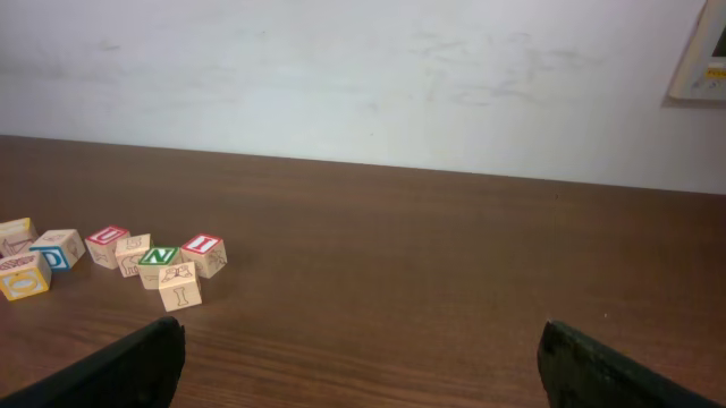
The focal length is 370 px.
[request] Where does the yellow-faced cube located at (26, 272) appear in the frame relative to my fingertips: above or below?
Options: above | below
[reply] above
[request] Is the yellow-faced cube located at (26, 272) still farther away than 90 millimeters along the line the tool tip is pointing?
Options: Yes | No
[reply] Yes
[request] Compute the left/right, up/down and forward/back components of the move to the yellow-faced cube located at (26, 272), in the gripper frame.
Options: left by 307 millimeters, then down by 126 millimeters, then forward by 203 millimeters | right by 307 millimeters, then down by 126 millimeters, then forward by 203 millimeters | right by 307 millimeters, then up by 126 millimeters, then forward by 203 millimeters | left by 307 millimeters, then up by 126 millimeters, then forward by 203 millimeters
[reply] left by 307 millimeters, then down by 126 millimeters, then forward by 203 millimeters
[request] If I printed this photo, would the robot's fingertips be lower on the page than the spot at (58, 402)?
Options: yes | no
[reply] no
